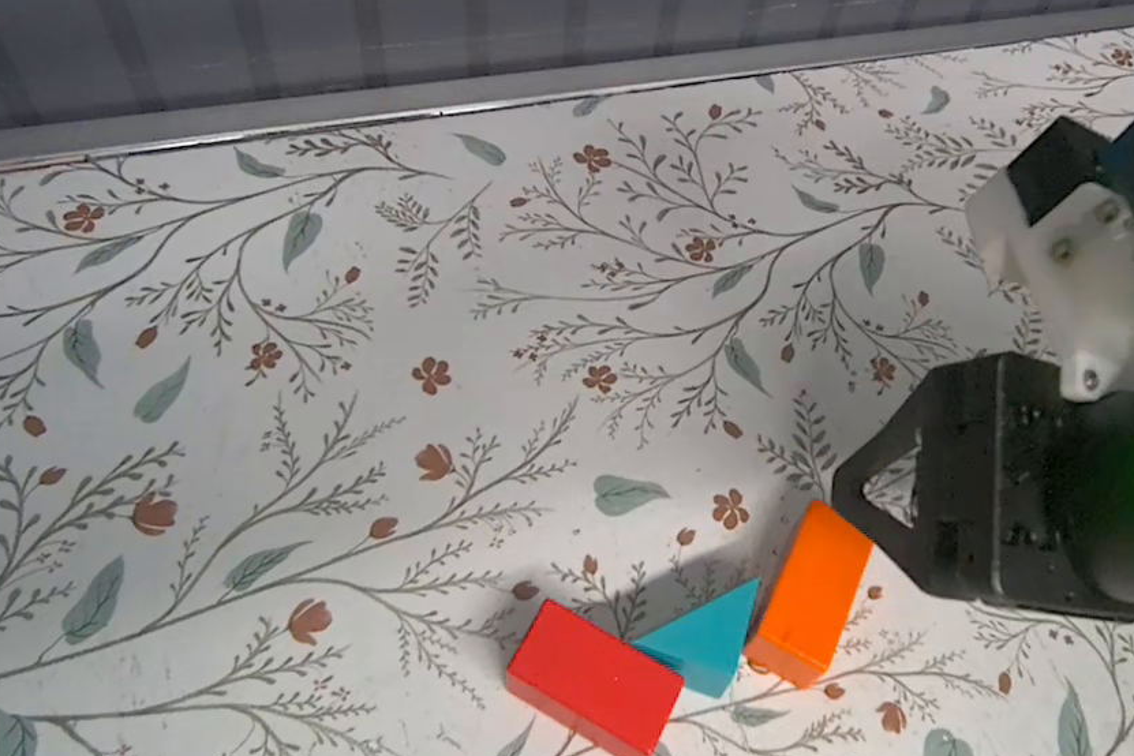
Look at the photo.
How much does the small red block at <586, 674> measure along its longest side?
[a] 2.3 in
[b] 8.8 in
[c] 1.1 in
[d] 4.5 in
a
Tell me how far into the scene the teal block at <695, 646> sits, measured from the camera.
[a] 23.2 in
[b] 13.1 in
b
